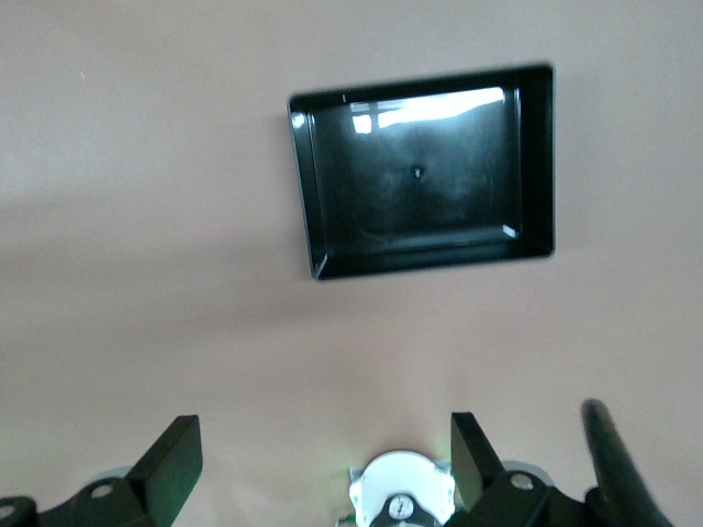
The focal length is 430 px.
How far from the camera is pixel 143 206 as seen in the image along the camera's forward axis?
2.122 ft

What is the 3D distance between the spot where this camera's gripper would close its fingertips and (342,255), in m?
0.497

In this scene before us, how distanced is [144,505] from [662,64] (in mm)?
730

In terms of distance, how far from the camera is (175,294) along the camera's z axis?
2.248ft

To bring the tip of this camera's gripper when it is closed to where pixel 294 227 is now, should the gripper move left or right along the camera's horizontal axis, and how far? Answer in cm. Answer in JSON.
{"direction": "left", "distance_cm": 7.9}

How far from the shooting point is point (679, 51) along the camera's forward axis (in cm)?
55.8

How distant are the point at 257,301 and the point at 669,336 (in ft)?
2.158

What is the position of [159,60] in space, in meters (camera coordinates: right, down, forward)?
(-0.272, -0.286, 0.589)

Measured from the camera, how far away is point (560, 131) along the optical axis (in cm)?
59.4

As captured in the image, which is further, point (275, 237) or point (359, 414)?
point (359, 414)

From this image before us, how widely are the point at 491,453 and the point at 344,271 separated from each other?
49.4 centimetres

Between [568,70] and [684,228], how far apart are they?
293 millimetres

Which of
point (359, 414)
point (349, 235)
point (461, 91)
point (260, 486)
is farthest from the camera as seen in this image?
point (260, 486)

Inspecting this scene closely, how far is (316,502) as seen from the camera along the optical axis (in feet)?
2.587

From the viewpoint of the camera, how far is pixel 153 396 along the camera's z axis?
0.740 meters

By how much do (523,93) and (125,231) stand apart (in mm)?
619

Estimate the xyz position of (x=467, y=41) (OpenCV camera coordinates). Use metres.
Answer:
(0.152, -0.301, 0.567)

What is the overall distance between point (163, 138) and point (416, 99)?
1.216ft

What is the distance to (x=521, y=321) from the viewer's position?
2.207ft

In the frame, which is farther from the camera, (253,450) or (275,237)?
(253,450)

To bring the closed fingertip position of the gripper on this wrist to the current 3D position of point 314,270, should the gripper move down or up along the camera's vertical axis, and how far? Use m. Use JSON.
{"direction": "up", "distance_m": 0.052}

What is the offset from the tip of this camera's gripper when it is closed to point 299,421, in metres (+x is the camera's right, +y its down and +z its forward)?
(-0.085, 0.213, 0.577)

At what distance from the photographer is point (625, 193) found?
613mm

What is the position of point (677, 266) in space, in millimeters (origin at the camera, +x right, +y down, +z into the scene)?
(489, 2, 637)

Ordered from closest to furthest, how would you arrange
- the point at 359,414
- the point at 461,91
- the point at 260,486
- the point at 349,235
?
the point at 461,91 < the point at 349,235 < the point at 359,414 < the point at 260,486

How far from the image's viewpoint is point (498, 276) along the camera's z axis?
0.655 meters

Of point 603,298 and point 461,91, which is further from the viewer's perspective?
point 603,298
